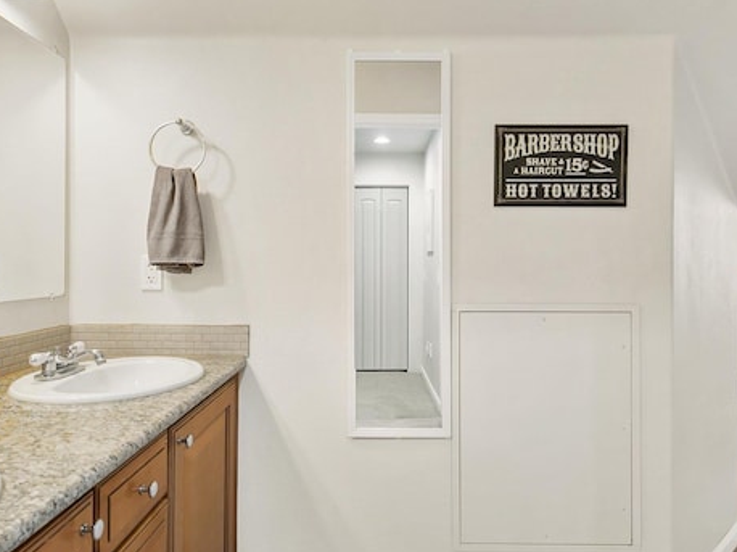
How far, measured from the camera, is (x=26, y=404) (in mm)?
1181

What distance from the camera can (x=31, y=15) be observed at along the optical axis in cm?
166

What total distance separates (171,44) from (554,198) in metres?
1.47

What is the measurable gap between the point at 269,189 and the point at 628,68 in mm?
1328

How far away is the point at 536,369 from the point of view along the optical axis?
72.5 inches

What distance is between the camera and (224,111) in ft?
6.08

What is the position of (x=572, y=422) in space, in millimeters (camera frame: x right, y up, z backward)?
(718, -516, -1837)

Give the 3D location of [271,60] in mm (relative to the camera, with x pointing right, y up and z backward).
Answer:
(-347, 768, -1848)

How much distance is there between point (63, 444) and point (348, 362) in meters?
1.03

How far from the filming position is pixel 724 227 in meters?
2.17

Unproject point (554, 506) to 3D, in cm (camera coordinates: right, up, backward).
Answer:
(65, -81, -183)

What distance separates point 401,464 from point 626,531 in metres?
0.82

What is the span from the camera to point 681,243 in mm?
1873

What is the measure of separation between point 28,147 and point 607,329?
202cm

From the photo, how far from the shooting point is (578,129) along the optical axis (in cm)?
183

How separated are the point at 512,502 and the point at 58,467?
1500 mm

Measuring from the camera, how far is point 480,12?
1750mm

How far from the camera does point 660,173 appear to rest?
1.83 m

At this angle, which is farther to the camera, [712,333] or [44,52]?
[712,333]
